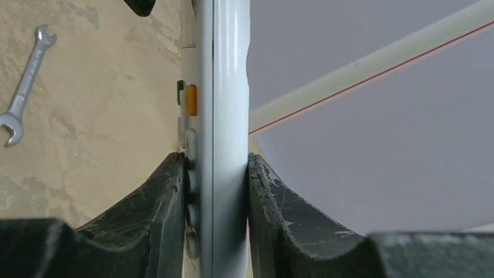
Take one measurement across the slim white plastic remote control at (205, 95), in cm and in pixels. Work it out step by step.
Actual size ≈ 2.3 cm
Edge pixels: (178, 95), (248, 96)
Size in pixels = √((248 - 178)² + (96 - 95)²) = 70 px
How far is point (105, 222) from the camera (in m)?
0.082
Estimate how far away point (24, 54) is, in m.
0.367
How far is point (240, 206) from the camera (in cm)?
12.5
